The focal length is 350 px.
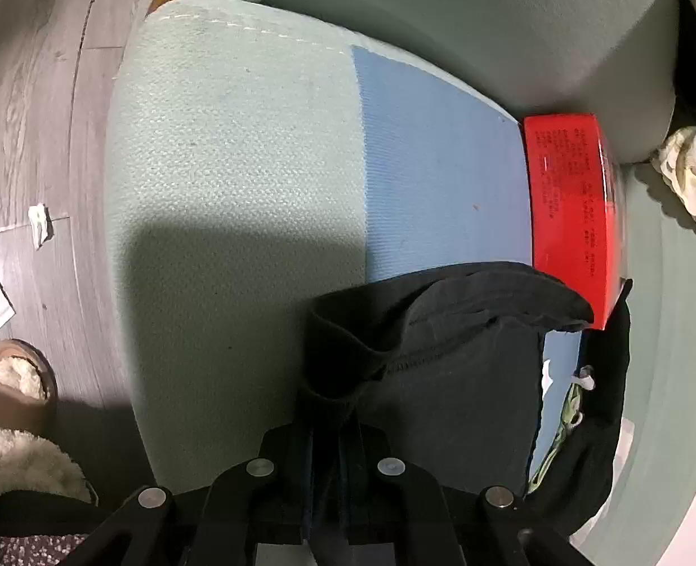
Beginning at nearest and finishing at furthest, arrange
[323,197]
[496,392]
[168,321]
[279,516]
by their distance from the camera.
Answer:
1. [279,516]
2. [168,321]
3. [323,197]
4. [496,392]

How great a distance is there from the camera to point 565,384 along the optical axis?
0.392 m

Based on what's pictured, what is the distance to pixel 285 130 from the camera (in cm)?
11.7

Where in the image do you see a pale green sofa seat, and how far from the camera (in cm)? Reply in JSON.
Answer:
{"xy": [238, 194], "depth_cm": 10.6}

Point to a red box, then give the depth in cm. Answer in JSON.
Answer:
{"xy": [573, 216], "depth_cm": 24.5}

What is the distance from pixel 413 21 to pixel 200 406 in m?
0.206

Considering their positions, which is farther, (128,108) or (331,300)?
(331,300)

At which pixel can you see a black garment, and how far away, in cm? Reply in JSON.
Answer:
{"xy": [446, 363], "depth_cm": 17.0}

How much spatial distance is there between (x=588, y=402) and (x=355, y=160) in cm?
50.2

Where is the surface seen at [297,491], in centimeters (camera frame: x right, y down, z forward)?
(-1.1, 4.8, 7.0)

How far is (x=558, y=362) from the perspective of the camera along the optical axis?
349 mm

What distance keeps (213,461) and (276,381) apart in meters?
0.036

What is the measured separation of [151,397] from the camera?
0.291 ft

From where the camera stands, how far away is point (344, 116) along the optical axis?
0.135 m

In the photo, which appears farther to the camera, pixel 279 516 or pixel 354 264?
pixel 354 264

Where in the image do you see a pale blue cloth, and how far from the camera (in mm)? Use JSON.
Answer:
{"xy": [441, 160], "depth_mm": 181}

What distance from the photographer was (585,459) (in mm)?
357

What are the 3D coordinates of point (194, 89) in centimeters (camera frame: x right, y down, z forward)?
(-4.9, -6.5, 9.4)

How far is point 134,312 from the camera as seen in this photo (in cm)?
8.6

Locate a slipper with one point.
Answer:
(21, 385)

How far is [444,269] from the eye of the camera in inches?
6.64

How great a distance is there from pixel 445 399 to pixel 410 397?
0.097ft
